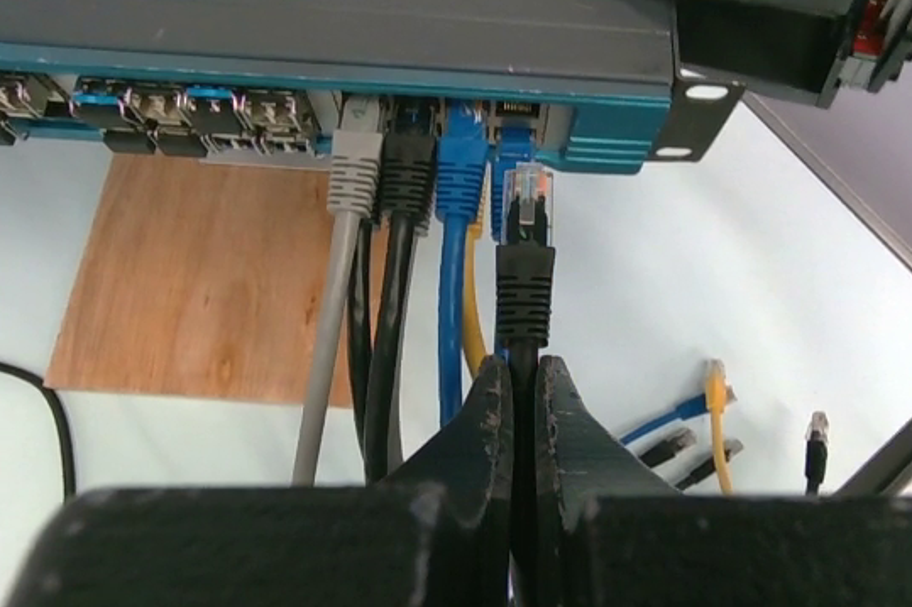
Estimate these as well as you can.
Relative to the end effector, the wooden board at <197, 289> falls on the left.
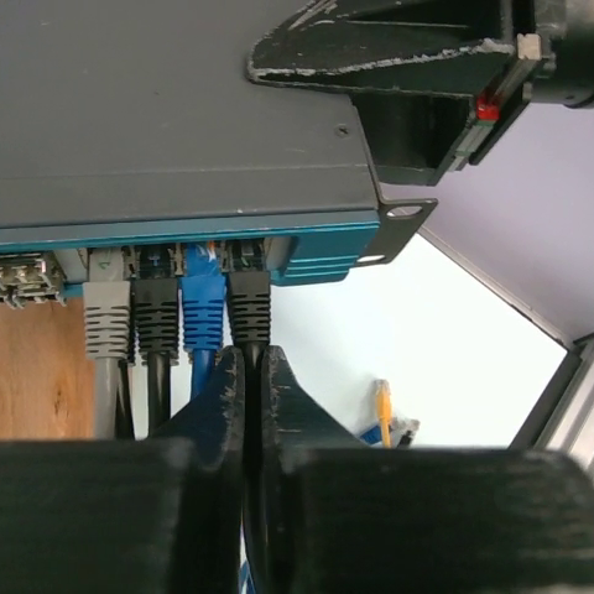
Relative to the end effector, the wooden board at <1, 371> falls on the left.
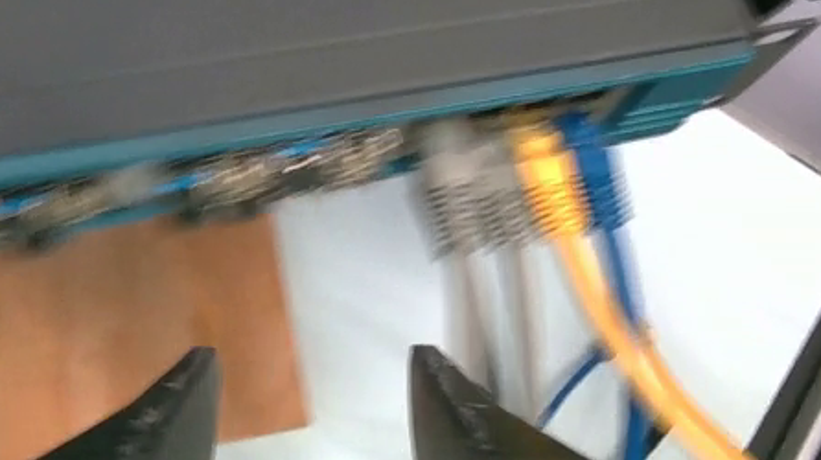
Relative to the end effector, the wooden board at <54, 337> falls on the left.
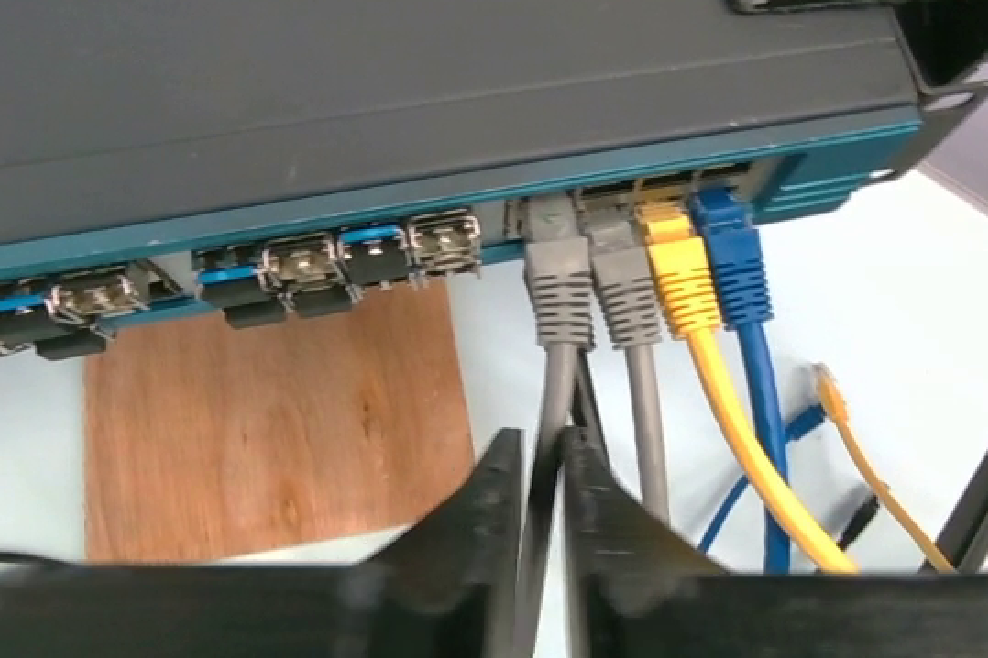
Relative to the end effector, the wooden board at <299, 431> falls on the left.
